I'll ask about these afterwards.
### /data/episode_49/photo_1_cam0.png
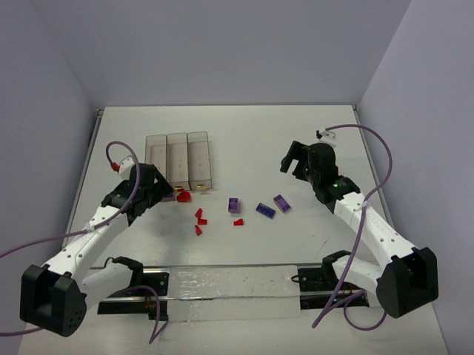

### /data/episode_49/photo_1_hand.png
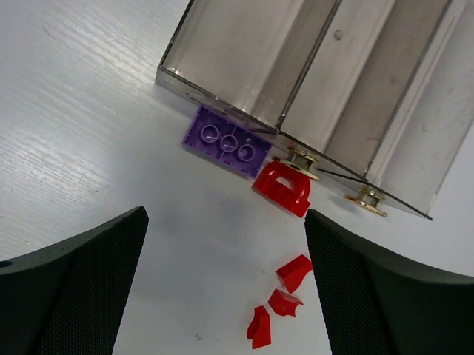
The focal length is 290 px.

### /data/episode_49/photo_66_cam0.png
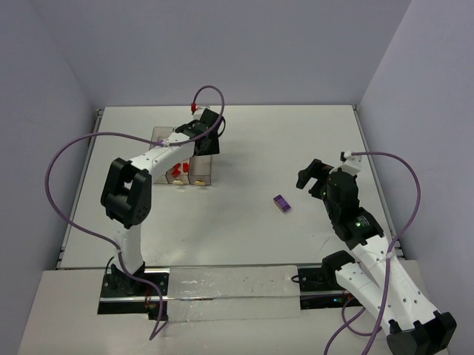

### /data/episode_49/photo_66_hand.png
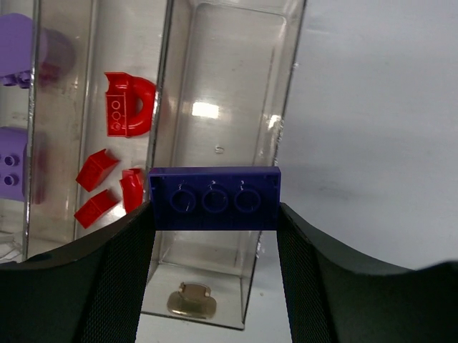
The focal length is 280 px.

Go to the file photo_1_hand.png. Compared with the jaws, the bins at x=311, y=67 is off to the right.
